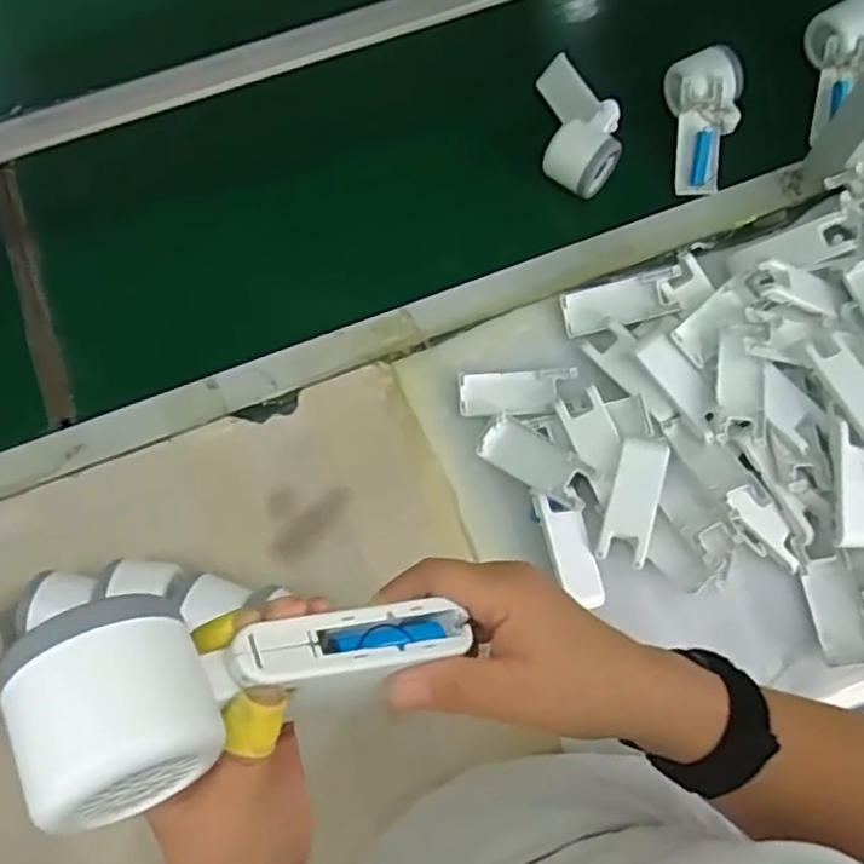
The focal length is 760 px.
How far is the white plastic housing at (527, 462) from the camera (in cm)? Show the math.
Opposite edges: (480, 439), (583, 505)
Physical size ≈ 10.3 cm
Size in the image = √((583 − 480)² + (505 − 439)²) = 122 px
Distance from the camera = focal length × physical size ÷ size in the image = 760 × 10.3 ÷ 122 = 64.2 cm
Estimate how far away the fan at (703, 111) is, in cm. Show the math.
Opposite edges: (697, 51), (713, 193)
Physical size ≈ 13.6 cm
Size in the image = √((713 − 697)² + (193 − 51)²) = 143 px
Distance from the camera = focal length × physical size ÷ size in the image = 760 × 13.6 ÷ 143 = 72.3 cm
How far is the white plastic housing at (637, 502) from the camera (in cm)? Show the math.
Opposite edges: (661, 441), (633, 566)
Physical size ≈ 10.6 cm
Size in the image = √((661 − 633)² + (566 − 441)²) = 128 px
Distance from the camera = focal length × physical size ÷ size in the image = 760 × 10.6 ÷ 128 = 62.9 cm
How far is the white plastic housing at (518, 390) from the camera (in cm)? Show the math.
Opposite edges: (458, 383), (577, 376)
Physical size ≈ 10.7 cm
Size in the image = √((577 − 458)² + (383 − 376)²) = 119 px
Distance from the camera = focal length × physical size ÷ size in the image = 760 × 10.7 ÷ 119 = 68.3 cm
